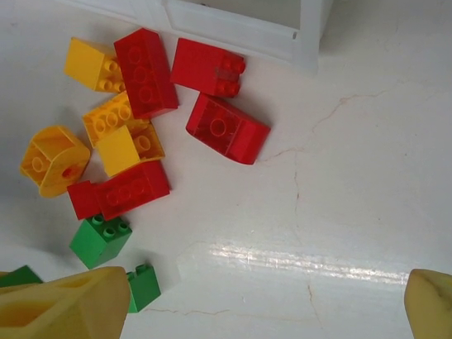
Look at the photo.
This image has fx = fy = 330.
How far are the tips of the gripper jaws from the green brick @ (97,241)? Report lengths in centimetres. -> approx 24.2 centimeters
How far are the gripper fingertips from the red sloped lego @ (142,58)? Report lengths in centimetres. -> 22.0 centimeters in a straight line.
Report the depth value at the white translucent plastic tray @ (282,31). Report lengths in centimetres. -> 18.6 centimeters, roughly.
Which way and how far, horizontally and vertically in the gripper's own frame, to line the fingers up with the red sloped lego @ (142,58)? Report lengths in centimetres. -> Move 9.7 centimeters to the left and 3.5 centimeters up.
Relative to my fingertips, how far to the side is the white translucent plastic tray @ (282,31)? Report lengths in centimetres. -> Looks like 0.8 centimeters to the right.
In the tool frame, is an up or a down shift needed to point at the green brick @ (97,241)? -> In the gripper frame, the vertical direction toward the green brick @ (97,241) is down.
